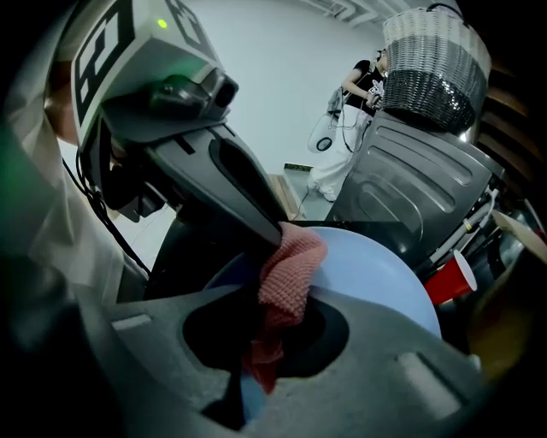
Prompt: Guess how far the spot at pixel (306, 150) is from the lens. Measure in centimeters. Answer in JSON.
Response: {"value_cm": 164.5}

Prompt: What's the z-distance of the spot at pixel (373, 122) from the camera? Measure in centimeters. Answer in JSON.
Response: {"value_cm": 40.8}

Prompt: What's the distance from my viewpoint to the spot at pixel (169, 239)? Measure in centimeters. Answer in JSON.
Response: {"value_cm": 13.0}

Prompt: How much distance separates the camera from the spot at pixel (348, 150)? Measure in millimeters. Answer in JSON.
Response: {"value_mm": 886}

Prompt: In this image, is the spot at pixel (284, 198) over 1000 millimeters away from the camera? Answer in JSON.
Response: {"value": true}

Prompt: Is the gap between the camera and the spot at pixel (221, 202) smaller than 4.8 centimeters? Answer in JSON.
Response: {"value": false}

